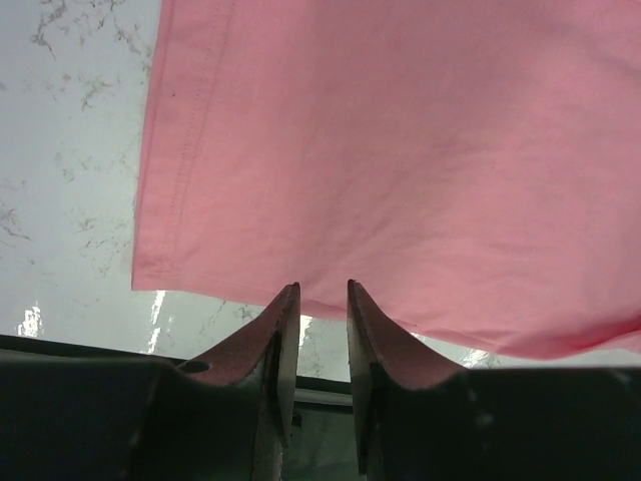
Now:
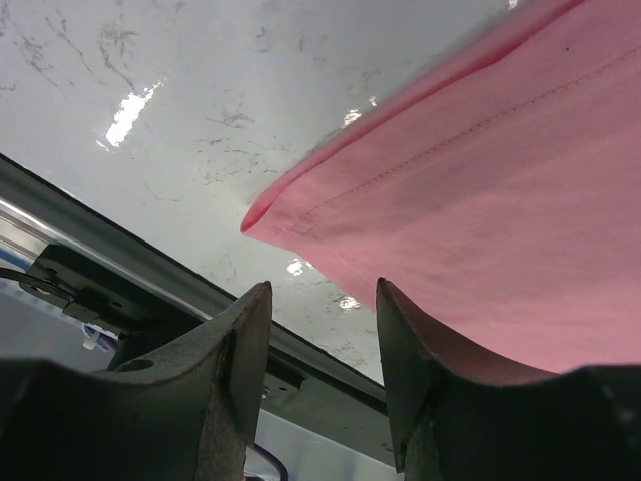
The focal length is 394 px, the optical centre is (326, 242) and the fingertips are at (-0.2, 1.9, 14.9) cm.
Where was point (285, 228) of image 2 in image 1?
[155, 272]
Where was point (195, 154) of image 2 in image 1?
[84, 259]
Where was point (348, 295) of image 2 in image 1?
[247, 305]
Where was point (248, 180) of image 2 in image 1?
[121, 257]
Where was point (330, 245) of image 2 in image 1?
[194, 270]
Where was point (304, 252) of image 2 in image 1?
[186, 286]
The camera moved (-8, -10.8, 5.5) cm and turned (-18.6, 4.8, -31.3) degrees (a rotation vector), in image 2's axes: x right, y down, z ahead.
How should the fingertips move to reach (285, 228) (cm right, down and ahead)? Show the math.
Match in image 1: (155, 272)
Lens distortion: small
Corrected for the turn = (155, 272) rotated by (18.6, -4.8, 31.3) degrees = (149, 31)
Parallax in y = 31 − 228 = -197 px
Pixels from centre = 31 − 242 = -211 px
Depth = (focal length × move down − pixels from centre × move ahead) ÷ parallax = (394 × (-10.8) − (-211) × 5.5) ÷ (-197) = (-4255.2 − (-1160.5)) ÷ (-197) = -3094.7 ÷ (-197) = 15.7 cm
Right of the camera = (x − centre x) × depth ÷ focal length = (285 − 326) × 15.7 ÷ 394 = -1.6 cm
Down from the camera = (y − centre y) × depth ÷ focal length = (228 − 242) × 15.7 ÷ 394 = -0.6 cm
Offset = (right, down, depth) − fingertips = (-1.6, -0.6, 15.7) − (-0.2, 1.9, 14.9) = (-1.4, -2.5, 0.8) cm
Would the fingertips close on that exact spot? no
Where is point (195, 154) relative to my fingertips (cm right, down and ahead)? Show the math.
Match in image 1: (84, 259)
Lens distortion: small
Corrected for the turn = (84, 259) rotated by (18.6, -4.8, 31.3) degrees = (78, -32)
Parallax in y = -32 − 154 = -186 px
Pixels from centre = -32 − 242 = -274 px
Depth = (focal length × move down − pixels from centre × move ahead) ÷ parallax = (394 × (-10.8) − (-274) × 5.5) ÷ (-186) = (-4255.2 − (-1507)) ÷ (-186) = -2748.2 ÷ (-186) = 14.8 cm
Right of the camera = (x − centre x) × depth ÷ focal length = (195 − 326) × 14.8 ÷ 394 = -4.9 cm
Down from the camera = (y − centre y) × depth ÷ focal length = (154 − 242) × 14.8 ÷ 394 = -3.3 cm
Offset = (right, down, depth) − fingertips = (-4.9, -3.3, 14.8) − (-0.2, 1.9, 14.9) = (-4.7, -5.2, -0.1) cm
Would the fingertips close on that exact spot? no
